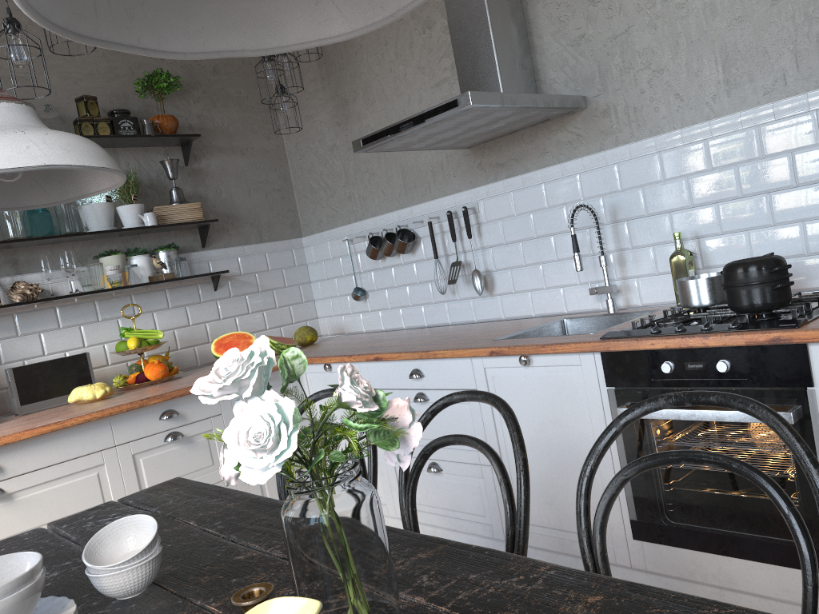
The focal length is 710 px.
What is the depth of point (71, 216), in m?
3.51
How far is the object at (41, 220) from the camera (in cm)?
355.8
